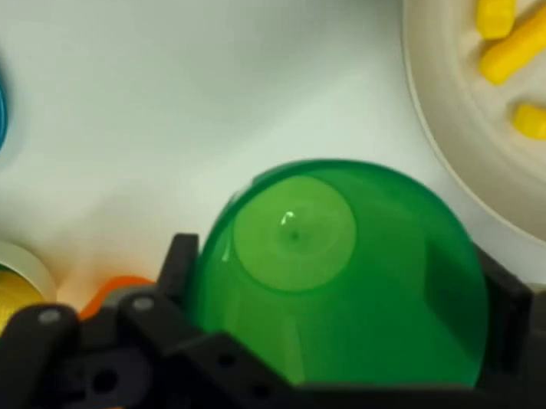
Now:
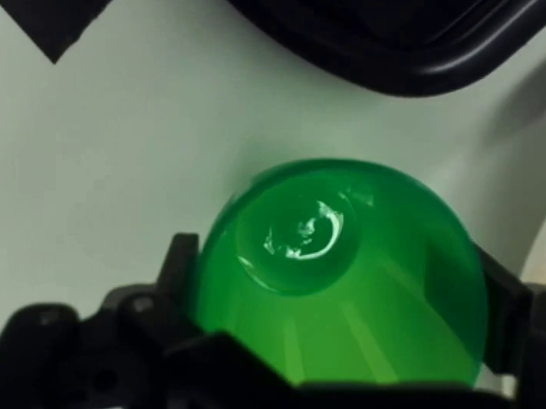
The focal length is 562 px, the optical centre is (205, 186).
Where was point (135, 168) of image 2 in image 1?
out of view
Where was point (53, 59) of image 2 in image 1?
out of view
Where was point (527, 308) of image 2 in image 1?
on the gripper
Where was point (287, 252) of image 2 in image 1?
moved
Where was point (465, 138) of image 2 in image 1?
out of view
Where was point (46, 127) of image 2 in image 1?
out of view
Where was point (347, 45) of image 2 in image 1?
out of view
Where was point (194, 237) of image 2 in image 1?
on the gripper
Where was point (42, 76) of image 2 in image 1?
out of view
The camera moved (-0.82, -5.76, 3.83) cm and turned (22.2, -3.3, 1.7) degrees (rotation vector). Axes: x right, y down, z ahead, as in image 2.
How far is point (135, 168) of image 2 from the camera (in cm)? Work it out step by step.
In image 1: out of view, so can't triangulate
Estimated depth ≈ 22.7 cm
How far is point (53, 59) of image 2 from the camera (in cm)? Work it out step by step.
In image 1: out of view, so can't triangulate
Estimated depth ≈ 22.8 cm
